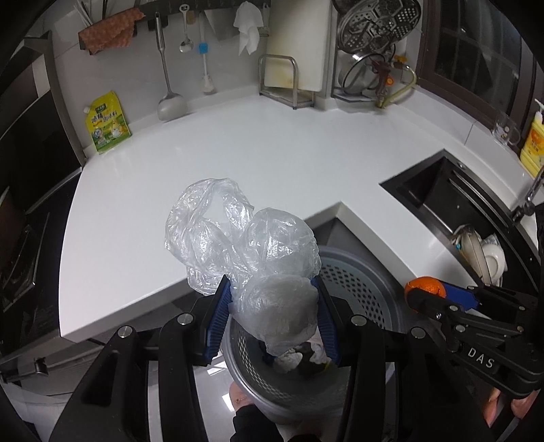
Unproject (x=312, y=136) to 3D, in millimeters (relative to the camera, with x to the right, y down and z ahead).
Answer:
(92, -206, 435)

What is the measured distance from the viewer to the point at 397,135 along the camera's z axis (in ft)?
1.571

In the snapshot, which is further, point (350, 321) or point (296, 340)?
point (296, 340)

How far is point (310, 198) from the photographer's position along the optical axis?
0.305 meters

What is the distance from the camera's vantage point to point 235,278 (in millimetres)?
107

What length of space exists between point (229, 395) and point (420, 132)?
1266mm

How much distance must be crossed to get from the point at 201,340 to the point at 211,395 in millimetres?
962

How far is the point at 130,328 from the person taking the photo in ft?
0.206

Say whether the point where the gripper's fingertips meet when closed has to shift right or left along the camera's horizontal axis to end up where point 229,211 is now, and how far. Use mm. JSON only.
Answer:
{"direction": "left", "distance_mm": 26}

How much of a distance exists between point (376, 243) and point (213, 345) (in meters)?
0.263

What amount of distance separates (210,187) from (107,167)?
0.473m

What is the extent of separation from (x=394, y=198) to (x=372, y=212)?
6.7 centimetres

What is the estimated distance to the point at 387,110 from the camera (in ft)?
2.069

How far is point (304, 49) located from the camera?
1.331 feet

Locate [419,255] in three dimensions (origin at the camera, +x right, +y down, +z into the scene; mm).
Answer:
(207, 39, 237)

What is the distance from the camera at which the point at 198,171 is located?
354 millimetres

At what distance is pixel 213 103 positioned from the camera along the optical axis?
612 mm

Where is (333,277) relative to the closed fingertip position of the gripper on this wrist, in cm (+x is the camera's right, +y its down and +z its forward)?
(11.3, 5.8, 23.6)

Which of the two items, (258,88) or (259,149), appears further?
(258,88)

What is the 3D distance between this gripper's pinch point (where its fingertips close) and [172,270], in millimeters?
157

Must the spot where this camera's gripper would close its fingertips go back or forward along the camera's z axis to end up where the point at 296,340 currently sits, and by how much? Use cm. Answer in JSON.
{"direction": "back", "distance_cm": 3.0}

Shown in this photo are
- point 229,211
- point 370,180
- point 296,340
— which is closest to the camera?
point 296,340

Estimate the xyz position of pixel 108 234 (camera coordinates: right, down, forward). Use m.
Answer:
(-0.266, 0.012, 0.263)

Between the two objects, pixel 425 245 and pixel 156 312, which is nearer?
pixel 425 245

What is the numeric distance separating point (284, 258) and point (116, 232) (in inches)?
11.79

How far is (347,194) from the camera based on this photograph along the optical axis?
0.311 m

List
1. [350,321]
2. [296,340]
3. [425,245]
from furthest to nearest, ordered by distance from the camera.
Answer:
1. [425,245]
2. [296,340]
3. [350,321]
